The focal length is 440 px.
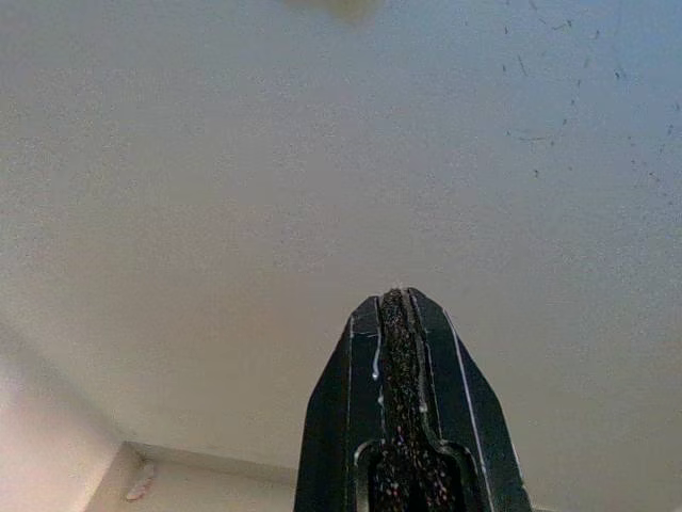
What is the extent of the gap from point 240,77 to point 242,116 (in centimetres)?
2.7

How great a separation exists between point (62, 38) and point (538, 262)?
13.95 inches

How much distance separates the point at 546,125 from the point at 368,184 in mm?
115

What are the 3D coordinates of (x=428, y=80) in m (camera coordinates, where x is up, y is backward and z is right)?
(0.098, -0.240, 0.046)

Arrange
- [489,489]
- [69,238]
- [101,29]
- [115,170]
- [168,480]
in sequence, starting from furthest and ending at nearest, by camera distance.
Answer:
[168,480]
[69,238]
[115,170]
[101,29]
[489,489]

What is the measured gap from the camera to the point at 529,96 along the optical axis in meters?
0.23

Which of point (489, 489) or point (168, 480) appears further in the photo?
point (168, 480)

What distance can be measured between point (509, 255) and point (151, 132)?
0.898 ft

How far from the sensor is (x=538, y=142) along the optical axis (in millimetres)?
250

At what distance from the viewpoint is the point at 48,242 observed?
1.486 feet

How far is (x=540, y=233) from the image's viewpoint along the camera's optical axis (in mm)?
293

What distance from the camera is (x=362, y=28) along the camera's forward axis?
23.0 cm

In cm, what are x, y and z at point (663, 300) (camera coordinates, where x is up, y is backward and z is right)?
(-3.0, -30.6, 22.4)

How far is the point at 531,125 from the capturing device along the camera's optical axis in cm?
24.5

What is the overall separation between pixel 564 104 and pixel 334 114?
0.13m

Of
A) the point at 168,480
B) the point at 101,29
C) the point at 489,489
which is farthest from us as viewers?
the point at 168,480

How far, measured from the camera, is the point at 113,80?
0.29 m

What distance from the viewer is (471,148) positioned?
0.862 feet

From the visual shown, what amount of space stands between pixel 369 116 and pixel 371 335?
20.5cm

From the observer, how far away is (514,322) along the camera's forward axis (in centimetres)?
35.8

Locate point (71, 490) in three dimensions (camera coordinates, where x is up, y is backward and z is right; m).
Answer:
(-0.431, -0.808, -0.511)

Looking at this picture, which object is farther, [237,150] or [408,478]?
[237,150]

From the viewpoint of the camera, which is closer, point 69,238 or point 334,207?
point 334,207
